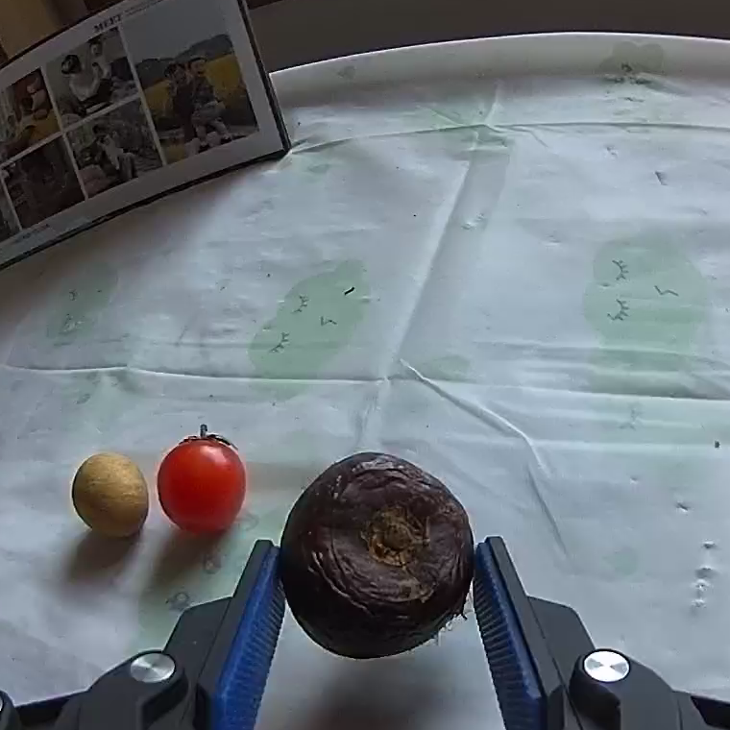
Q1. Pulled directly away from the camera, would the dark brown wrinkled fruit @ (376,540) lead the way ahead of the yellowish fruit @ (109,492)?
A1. no

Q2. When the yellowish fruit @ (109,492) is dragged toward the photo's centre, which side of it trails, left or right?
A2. left

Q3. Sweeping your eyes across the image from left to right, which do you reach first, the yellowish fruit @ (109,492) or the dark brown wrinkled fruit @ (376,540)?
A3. the yellowish fruit

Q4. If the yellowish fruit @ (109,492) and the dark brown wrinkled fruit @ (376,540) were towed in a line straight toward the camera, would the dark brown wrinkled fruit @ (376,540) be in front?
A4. yes

